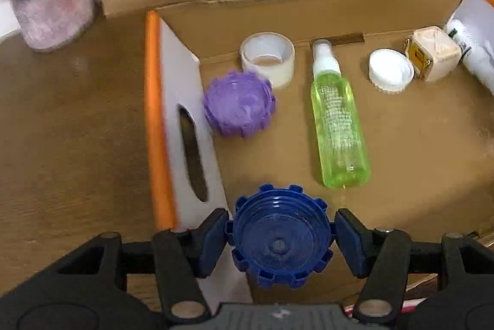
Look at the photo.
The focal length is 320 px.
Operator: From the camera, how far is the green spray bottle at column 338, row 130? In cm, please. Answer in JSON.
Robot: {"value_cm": 21.0}
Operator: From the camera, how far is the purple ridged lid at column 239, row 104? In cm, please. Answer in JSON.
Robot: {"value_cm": 23.3}
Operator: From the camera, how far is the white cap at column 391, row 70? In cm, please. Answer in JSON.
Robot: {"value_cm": 26.4}
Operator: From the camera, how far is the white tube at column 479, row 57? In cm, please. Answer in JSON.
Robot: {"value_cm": 27.1}
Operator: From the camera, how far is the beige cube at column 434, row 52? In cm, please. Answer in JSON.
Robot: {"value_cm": 25.6}
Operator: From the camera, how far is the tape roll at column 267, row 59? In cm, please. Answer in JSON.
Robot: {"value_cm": 26.2}
